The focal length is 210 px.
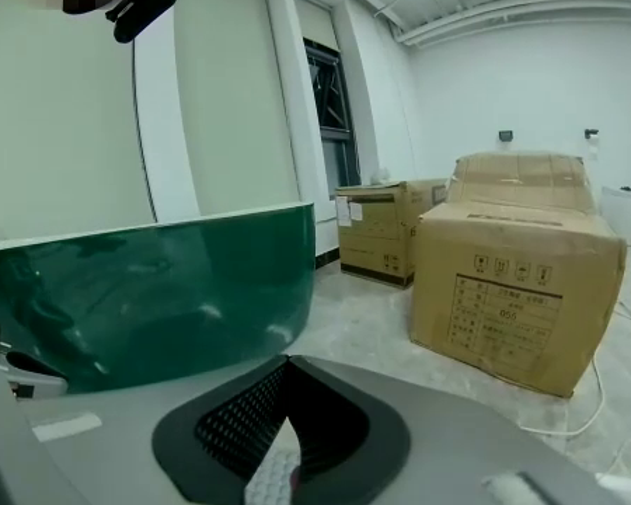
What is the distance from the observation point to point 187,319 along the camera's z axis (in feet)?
1.284

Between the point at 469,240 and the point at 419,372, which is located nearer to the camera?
the point at 469,240

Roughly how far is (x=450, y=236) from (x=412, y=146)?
88.91 inches

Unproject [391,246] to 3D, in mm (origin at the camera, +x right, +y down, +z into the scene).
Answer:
(385, -32, 1050)

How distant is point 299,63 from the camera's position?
1.155m

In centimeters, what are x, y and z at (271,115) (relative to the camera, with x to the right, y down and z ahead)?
(-28.0, -93.1, 127.2)

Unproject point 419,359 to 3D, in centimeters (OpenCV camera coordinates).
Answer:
(34.9, 34.7, 62.5)

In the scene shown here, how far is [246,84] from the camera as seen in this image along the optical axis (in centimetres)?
111.7

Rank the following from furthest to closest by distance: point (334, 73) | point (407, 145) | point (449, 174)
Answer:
point (449, 174), point (407, 145), point (334, 73)

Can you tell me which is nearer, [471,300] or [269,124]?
[471,300]

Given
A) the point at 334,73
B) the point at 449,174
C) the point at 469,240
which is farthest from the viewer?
the point at 449,174

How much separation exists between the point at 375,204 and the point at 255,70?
1.200 meters

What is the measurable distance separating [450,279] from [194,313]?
65.4 centimetres

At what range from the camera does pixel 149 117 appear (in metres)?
0.699

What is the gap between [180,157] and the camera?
83.1cm

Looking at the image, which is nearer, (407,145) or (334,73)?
(334,73)

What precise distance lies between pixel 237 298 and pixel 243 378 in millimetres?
447

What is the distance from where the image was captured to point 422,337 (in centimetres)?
66.1

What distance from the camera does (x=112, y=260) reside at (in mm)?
264

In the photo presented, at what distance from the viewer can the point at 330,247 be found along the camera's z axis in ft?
5.124

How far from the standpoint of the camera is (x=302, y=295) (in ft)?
2.420

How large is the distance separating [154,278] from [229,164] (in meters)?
1.012

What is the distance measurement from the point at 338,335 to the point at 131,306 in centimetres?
69.9
